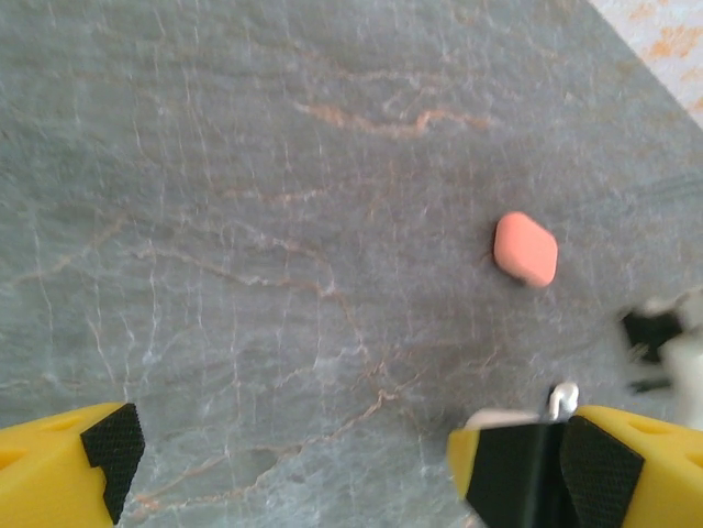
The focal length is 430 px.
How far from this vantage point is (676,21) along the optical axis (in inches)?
19.58

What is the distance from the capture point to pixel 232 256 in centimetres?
20.5

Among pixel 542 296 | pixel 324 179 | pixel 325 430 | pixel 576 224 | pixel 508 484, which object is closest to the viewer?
pixel 508 484

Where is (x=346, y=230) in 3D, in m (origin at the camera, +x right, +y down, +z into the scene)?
(0.000, -0.020, 0.245)

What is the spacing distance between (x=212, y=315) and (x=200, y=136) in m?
0.08

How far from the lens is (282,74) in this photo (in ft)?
0.77

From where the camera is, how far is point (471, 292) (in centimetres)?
29.7

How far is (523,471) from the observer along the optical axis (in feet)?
0.62

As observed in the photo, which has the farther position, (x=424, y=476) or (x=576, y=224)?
(x=576, y=224)

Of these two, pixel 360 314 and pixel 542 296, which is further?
pixel 542 296

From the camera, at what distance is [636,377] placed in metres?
0.19

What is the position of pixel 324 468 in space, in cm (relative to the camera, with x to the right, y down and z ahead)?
(-1.1, 10.2, 21.6)

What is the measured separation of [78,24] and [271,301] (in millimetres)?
146

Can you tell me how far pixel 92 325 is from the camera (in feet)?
0.55

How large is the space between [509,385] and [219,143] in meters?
0.25

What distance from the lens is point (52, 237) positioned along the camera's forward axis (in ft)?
0.54

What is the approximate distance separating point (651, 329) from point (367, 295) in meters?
0.14

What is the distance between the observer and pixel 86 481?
0.08 metres

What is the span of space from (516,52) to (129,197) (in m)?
0.35

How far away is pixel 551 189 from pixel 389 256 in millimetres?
203

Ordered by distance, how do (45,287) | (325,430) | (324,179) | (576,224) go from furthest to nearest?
(576,224) > (324,179) > (325,430) > (45,287)

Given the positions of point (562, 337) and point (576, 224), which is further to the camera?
point (576, 224)

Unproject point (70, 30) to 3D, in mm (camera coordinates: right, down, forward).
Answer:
(-115, -98, 179)
